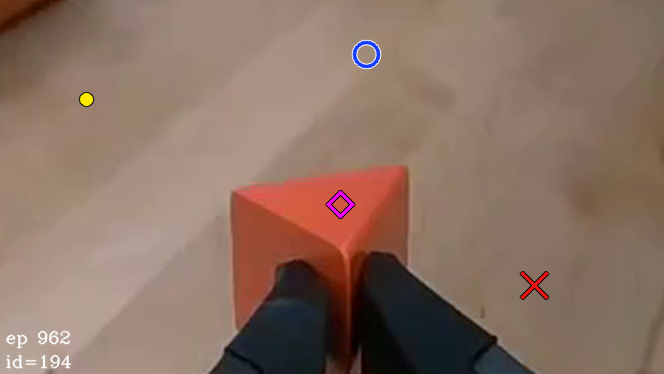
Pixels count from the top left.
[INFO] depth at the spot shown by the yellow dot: 315 millimetres.
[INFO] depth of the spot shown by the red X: 335 millimetres.
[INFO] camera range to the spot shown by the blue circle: 393 millimetres.
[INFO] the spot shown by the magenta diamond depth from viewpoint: 112 millimetres.
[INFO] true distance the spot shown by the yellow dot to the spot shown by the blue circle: 158 millimetres.
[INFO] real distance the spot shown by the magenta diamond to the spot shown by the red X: 245 millimetres.
